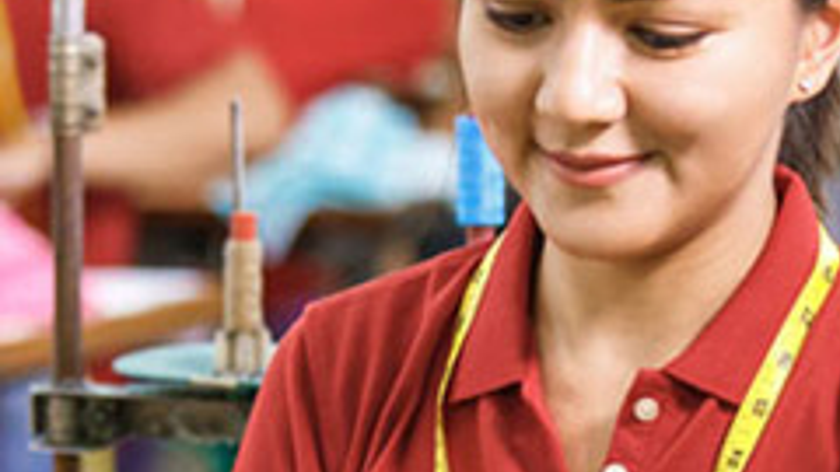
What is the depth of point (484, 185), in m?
1.96
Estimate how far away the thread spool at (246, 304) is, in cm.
205.8
